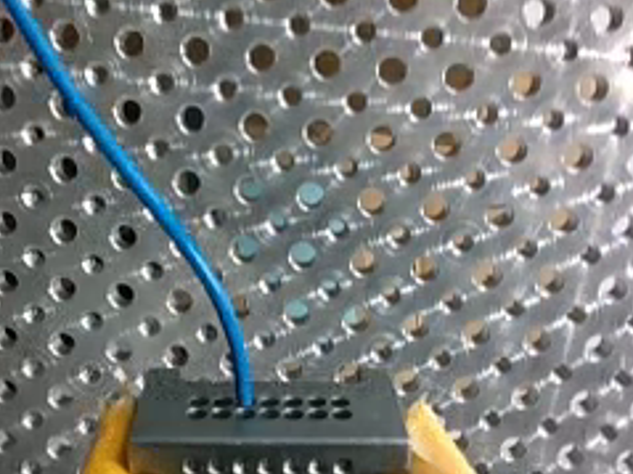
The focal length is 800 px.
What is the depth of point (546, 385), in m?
0.273
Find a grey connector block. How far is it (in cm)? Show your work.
Location: (295, 454)
Edges: (131, 442), (406, 442)
Span in pixels = 406 − 131 = 275 px
Physical span ≈ 4.4 cm
Depth = focal length × physical span ÷ span in pixels = 800 × 4.4 ÷ 275 = 12.8 cm
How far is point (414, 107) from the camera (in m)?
0.248
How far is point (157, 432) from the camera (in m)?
0.128
